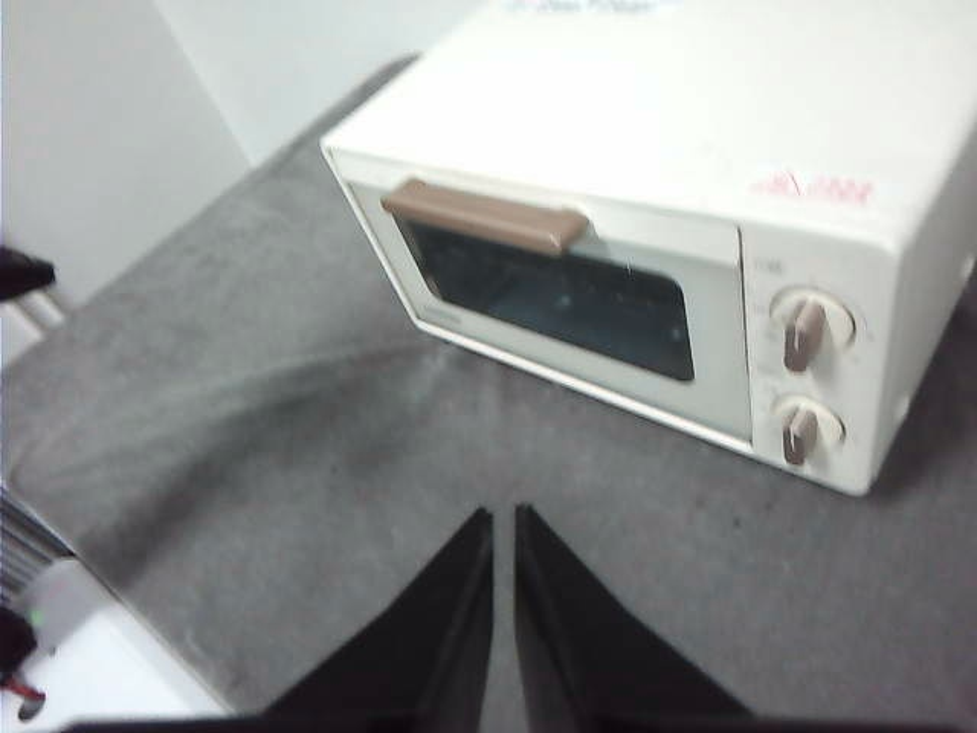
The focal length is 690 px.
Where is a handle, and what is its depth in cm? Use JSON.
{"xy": [538, 229], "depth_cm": 35.3}
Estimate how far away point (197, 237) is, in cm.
85.4
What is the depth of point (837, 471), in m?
0.375
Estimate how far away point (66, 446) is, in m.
0.648
